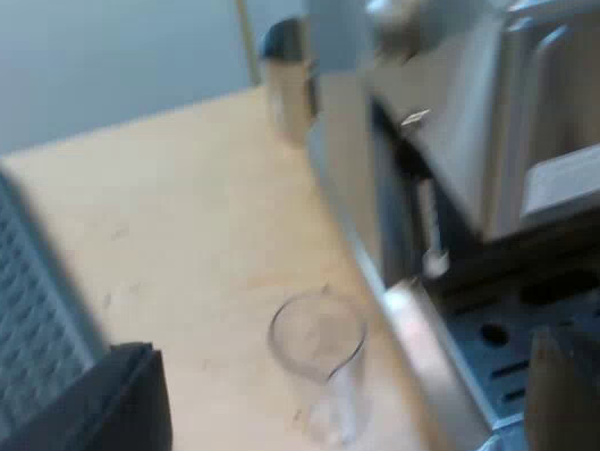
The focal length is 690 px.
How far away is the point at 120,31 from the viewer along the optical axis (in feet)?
3.33

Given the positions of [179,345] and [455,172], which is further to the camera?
[179,345]

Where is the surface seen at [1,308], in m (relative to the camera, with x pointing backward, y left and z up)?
(-0.533, 0.224, -0.063)

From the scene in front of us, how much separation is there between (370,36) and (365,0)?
1.5 cm

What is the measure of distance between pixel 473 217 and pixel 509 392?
0.17m

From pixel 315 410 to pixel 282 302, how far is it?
134 mm

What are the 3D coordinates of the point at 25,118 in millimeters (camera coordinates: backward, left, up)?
(-1048, 406, 158)

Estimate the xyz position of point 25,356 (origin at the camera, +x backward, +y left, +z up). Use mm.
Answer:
(-501, 195, -93)

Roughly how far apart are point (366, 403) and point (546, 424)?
36.0 cm

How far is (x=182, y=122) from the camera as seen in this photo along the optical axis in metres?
0.68

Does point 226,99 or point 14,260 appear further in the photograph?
point 226,99

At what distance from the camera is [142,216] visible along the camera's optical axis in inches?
23.63

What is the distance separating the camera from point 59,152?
0.67 metres

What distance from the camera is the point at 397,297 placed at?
17.68 inches

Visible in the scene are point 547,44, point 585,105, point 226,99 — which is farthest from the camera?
point 226,99

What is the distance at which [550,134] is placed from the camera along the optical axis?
0.22 meters

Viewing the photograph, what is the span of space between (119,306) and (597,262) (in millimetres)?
349

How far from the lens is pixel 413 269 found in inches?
17.47

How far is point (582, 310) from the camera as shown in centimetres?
42.1

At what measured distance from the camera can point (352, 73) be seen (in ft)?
1.18

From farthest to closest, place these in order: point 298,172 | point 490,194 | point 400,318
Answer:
point 298,172 > point 400,318 > point 490,194

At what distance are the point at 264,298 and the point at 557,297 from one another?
0.21 metres

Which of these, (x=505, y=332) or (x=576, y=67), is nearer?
(x=576, y=67)
